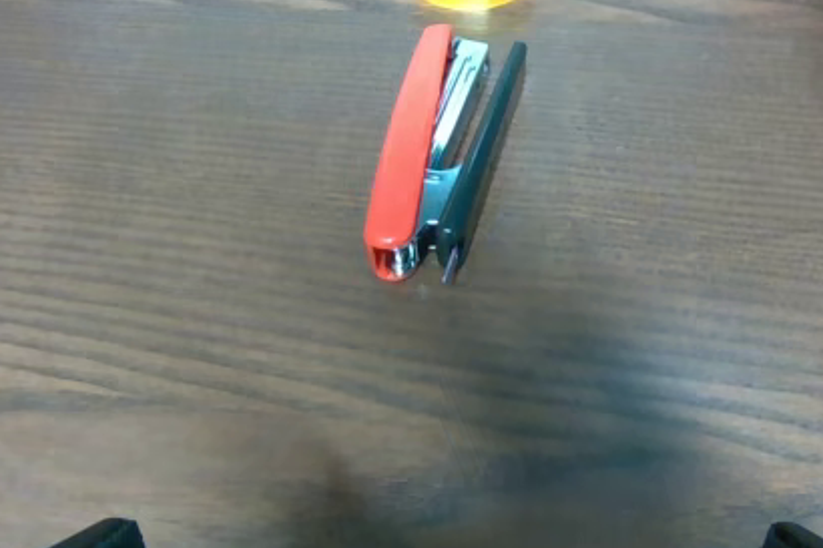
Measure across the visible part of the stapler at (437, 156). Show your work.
Actual span ≈ 3.7 cm
Edge pixels: (386, 140), (491, 173)
Span in the image = √((491 - 386)² + (173 - 140)²) = 110 px
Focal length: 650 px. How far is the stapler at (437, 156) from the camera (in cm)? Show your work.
Distance from the camera = focal length · actual span / span in the image = 650 · 3.7 / 110 = 21.9 cm
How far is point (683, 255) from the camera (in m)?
0.209
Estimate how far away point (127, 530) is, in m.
0.095
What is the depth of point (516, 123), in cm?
24.0
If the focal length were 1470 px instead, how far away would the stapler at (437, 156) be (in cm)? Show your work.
Distance from the camera = focal length · actual span / span in the image = 1470 · 3.7 / 110 = 49.4 cm
